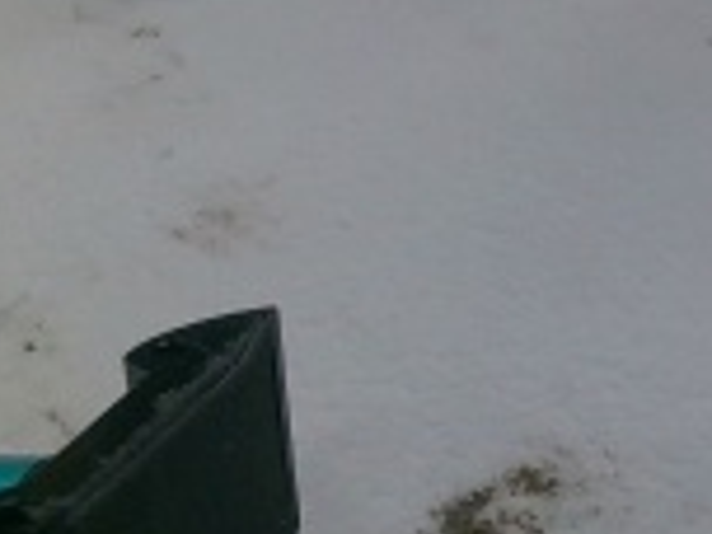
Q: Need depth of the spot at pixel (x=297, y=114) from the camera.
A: approx. 7.8 in
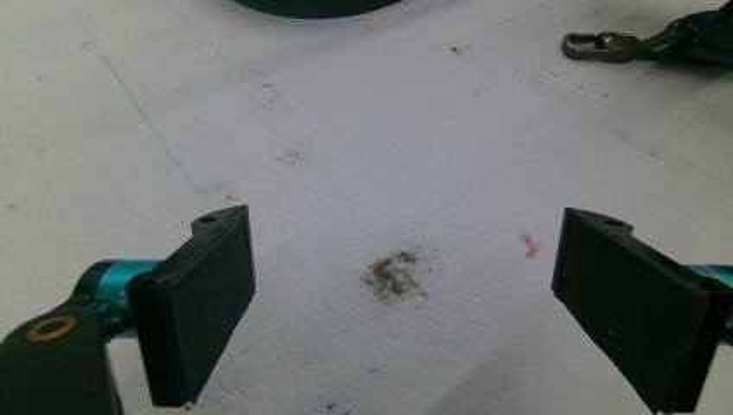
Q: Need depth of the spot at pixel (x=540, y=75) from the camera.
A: approx. 8.6 in
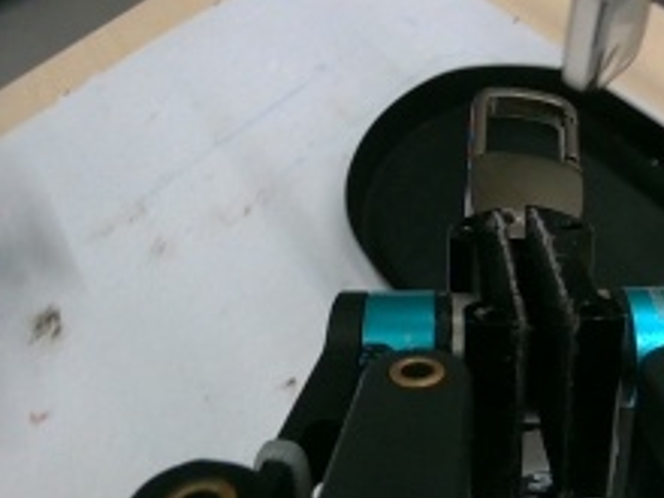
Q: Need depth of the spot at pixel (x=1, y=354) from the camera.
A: approx. 15.8 in
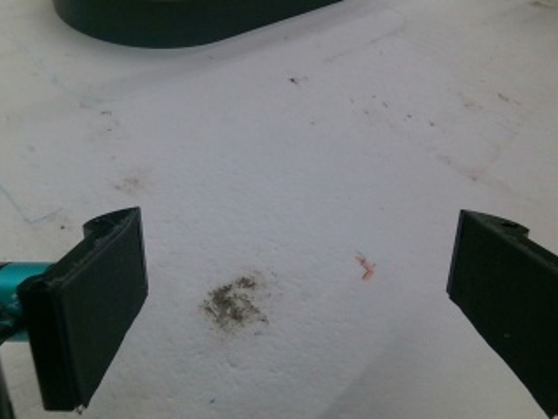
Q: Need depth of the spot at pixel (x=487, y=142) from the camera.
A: approx. 9.1 in
